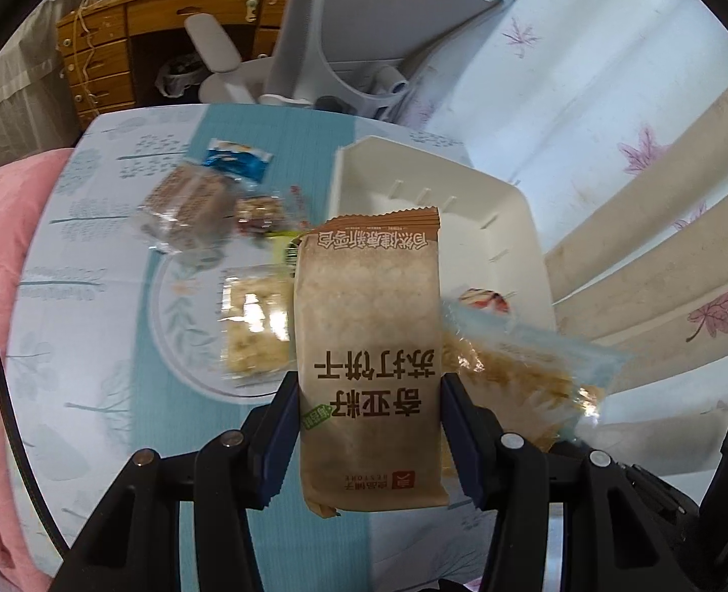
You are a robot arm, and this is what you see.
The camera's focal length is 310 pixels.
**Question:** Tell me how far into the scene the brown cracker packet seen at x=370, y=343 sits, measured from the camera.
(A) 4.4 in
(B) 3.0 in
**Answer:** (A)

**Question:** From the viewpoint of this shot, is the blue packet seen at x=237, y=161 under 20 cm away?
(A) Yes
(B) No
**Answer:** (B)

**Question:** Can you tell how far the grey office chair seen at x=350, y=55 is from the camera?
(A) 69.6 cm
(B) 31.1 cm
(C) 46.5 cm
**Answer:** (C)

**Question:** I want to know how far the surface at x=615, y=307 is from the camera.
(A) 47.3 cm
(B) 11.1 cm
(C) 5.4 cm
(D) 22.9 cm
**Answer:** (D)

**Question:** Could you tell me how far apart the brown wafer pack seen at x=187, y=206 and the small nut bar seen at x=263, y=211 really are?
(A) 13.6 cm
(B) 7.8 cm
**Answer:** (B)

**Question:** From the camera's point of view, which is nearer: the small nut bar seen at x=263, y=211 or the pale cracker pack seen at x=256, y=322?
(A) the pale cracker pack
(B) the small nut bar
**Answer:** (A)

